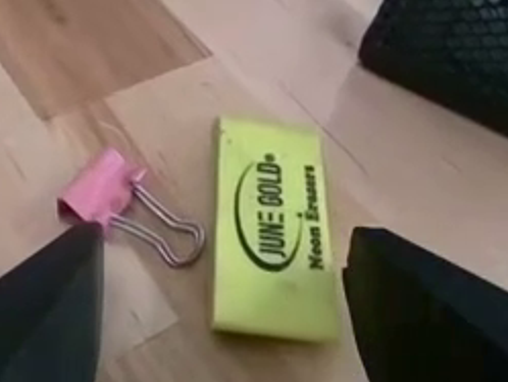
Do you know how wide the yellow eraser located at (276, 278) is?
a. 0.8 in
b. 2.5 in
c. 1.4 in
a.
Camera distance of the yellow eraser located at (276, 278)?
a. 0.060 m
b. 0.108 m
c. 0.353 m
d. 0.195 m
b.
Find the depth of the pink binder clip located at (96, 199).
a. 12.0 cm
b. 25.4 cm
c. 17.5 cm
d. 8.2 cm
a.
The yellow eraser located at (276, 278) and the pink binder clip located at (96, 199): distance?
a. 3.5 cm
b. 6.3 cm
a.
